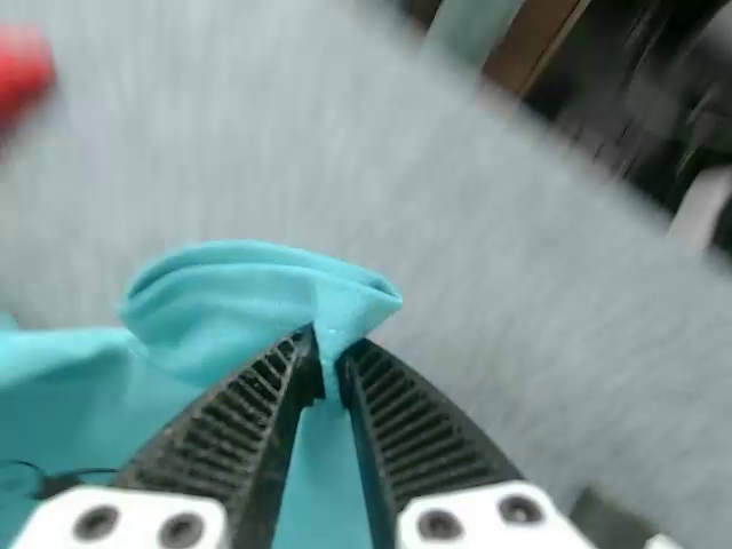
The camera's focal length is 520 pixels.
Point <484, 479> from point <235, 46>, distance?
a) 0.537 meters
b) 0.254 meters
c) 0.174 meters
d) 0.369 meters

d

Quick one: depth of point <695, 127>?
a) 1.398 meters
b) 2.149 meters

a

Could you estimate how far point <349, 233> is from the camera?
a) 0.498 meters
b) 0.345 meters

b

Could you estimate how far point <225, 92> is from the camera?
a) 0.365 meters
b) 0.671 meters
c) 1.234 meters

a

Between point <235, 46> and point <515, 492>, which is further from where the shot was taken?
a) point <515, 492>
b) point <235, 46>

b

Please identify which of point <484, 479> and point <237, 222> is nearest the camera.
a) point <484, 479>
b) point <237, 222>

a

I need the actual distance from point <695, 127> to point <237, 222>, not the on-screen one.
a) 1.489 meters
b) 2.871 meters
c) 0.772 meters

a

